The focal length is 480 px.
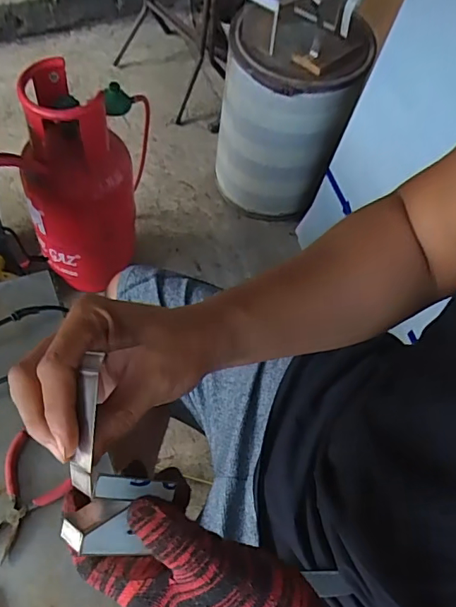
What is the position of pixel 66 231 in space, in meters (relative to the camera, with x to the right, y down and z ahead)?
(-0.451, -0.160, 1.371)

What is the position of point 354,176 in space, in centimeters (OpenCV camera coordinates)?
(34.6, -31.2, 162.7)

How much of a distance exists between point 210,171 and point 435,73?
0.88m

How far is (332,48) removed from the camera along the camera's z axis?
1.65m

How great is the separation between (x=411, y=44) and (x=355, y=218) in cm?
109.4

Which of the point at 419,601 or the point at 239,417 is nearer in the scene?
the point at 419,601

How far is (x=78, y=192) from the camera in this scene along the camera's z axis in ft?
4.28

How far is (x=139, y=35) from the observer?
2447 millimetres

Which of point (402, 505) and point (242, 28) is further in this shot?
point (242, 28)

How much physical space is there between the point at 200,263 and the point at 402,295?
4.437 ft

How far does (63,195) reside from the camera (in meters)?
1.28

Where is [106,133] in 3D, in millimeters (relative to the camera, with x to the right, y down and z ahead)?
(-316, -372, 1325)

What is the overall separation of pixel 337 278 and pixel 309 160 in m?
1.39

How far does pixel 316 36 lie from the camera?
1655mm

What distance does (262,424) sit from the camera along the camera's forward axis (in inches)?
21.38

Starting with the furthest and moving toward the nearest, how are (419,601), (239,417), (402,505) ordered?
(239,417) → (402,505) → (419,601)

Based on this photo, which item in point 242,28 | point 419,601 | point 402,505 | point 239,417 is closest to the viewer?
point 419,601

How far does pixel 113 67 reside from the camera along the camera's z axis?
229.5 cm

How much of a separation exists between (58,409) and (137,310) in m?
0.09

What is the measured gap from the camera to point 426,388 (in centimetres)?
33.7

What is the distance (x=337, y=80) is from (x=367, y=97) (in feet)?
0.51

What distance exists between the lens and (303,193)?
1824 mm

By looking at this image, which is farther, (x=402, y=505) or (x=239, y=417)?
(x=239, y=417)
